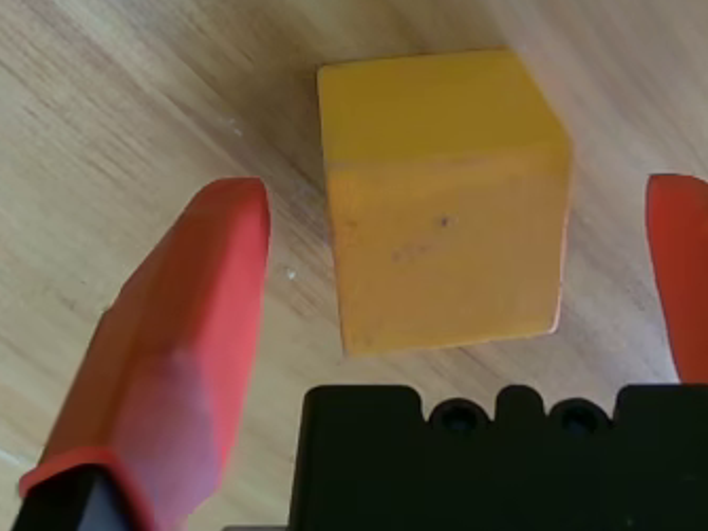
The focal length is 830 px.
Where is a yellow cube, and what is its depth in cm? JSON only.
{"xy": [446, 151], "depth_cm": 13.1}
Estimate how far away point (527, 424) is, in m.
0.08
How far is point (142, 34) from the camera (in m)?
0.15
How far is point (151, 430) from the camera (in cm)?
9.3
